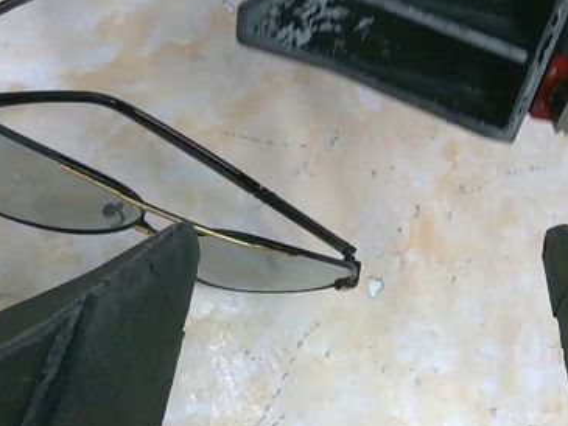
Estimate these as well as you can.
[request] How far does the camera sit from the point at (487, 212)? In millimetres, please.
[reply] It's roughly 302 mm from the lens.
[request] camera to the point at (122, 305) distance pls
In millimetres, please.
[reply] 113 mm or so.
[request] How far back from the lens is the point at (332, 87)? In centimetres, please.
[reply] The point at (332, 87) sits about 26.2 cm away.
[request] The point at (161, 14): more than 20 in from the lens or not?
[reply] no
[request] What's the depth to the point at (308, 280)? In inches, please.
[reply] Maybe 9.4 in.
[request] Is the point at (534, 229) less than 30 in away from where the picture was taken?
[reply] yes
